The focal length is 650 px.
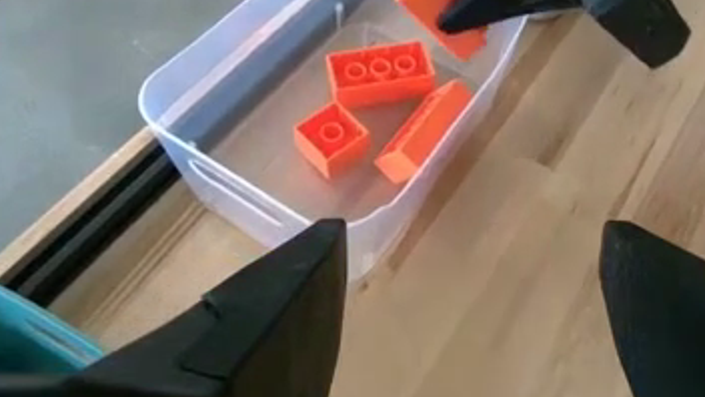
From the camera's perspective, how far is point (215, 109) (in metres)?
0.407

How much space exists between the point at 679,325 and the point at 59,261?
0.341 m

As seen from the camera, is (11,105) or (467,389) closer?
(467,389)

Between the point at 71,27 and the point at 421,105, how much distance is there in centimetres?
144.5

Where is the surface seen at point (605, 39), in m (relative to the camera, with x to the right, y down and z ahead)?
(0.188, -0.118, 0.456)

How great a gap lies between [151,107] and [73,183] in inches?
44.25

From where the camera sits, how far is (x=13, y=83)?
59.55 inches

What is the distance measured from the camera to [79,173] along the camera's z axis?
1.381 meters

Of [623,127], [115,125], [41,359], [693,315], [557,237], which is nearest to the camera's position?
[693,315]

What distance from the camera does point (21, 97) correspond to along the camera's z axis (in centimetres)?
149.1

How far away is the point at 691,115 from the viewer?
41.7 cm

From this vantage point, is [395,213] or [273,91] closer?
[395,213]

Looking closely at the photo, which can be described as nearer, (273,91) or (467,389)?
(467,389)

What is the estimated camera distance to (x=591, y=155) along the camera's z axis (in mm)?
403

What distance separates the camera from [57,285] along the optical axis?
364 millimetres

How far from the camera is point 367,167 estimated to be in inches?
15.74

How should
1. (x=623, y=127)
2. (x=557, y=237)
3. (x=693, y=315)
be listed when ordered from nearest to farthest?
1. (x=693, y=315)
2. (x=557, y=237)
3. (x=623, y=127)

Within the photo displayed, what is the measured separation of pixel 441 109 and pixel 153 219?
0.179 meters

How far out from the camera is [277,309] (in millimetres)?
75

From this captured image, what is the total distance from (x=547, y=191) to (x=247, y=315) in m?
0.343

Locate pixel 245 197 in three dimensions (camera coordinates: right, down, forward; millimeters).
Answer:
(-51, -1, 325)

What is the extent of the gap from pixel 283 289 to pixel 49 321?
22.5 centimetres

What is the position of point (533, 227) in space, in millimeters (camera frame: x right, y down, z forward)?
(108, 17, 377)
